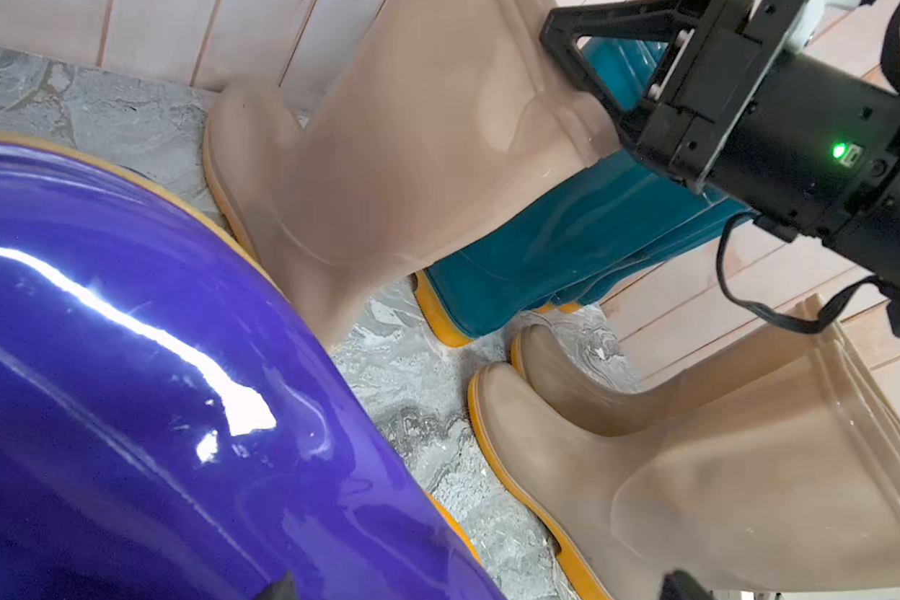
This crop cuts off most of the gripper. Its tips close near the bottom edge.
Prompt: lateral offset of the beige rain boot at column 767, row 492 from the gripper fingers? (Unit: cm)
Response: 20.0 cm to the right.

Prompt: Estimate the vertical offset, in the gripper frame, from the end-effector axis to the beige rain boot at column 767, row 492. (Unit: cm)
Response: 16.2 cm down.

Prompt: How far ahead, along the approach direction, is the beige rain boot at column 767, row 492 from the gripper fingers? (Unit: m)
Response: 0.186 m.

